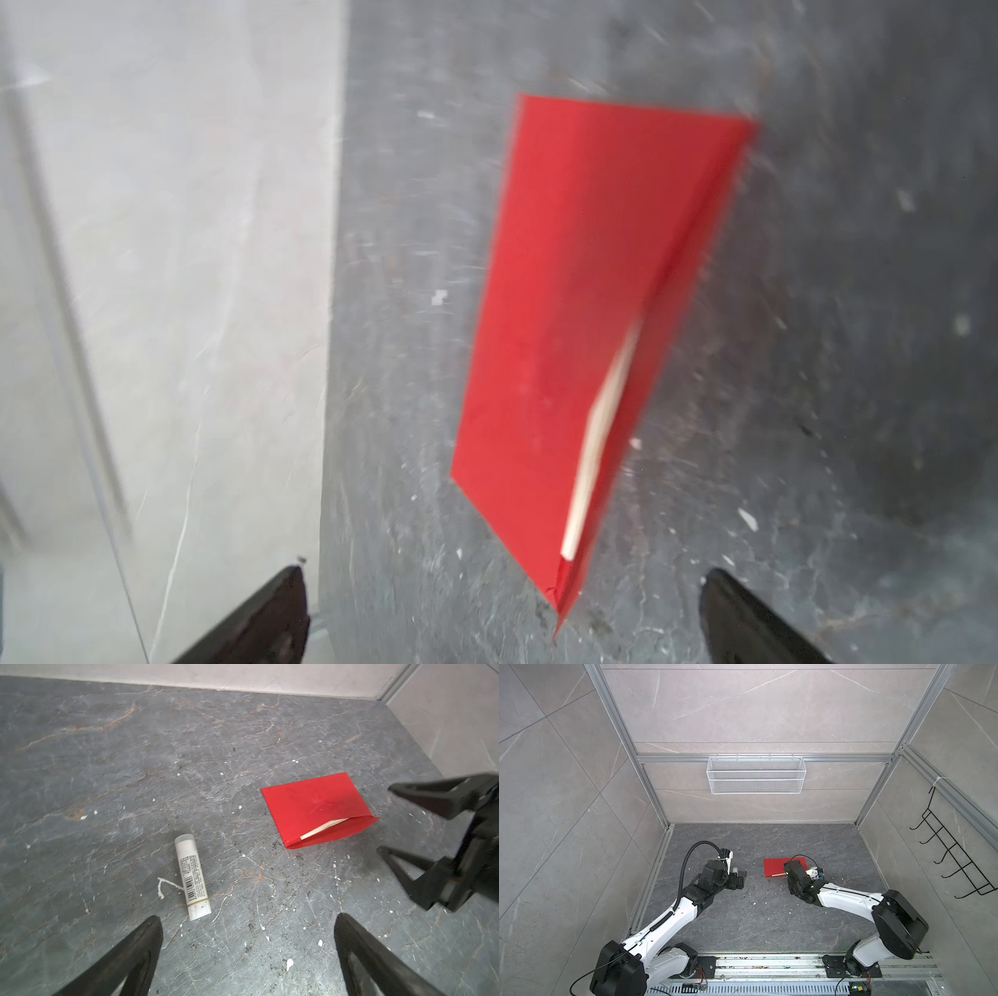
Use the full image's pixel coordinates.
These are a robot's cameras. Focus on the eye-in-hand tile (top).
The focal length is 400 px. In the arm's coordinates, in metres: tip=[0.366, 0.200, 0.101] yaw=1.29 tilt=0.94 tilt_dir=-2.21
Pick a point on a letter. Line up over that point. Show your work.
Letter: at (601, 433)
Where the gripper would land: (688, 473)
Error right in the image: about -0.039 m
Error up in the image: about 0.004 m
Image right, in the arm's axes = (cos(yaw), sin(yaw)) = (cos(1.29), sin(1.29)) = (0.277, 0.961)
Image up, in the arm's axes = (-sin(yaw), cos(yaw)) = (-0.961, 0.277)
Move = error right * image right + error up * image up = -0.039 * (0.277, 0.961) + 0.004 * (-0.961, 0.277) = (-0.015, -0.036) m
Goal = tip + move = (0.366, 0.200) + (-0.015, -0.036) = (0.351, 0.164) m
Distance to move = sqrt((-0.015)^2 + (-0.036)^2) = 0.039 m
Lined up already (within 0.02 m)? 0.039 >= 0.02, so no
